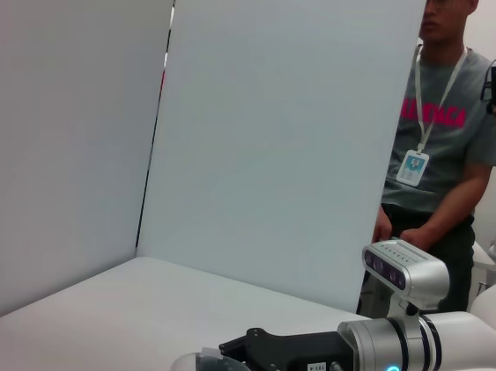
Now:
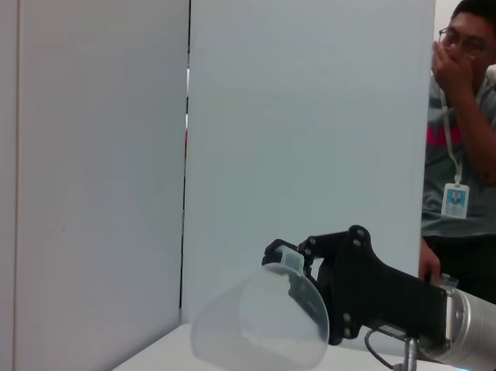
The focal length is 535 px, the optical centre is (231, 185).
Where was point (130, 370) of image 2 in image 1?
[80, 294]
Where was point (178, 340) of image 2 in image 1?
[131, 272]
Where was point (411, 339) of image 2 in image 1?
moved
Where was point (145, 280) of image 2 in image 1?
[105, 209]
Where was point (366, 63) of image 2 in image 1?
[355, 21]
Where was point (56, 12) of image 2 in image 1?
out of view
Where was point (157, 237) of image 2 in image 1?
[121, 169]
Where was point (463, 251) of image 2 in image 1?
[418, 224]
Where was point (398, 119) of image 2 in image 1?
[378, 82]
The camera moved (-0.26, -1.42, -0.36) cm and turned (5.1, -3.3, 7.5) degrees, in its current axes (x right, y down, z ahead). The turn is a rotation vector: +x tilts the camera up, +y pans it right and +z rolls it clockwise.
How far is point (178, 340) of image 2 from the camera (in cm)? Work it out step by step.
Same point in image 1: (131, 272)
Lens distortion: small
With the camera's turn undone = (131, 272) rotated by (-5.1, 3.3, -7.5) degrees = (176, 331)
Parallax in y = 331 - 340 = -9 px, too small to triangulate
Depth ≈ 86.0 cm
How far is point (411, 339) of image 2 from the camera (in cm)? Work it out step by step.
Same point in image 1: it moved, so can't triangulate
Depth ≈ 40.9 cm
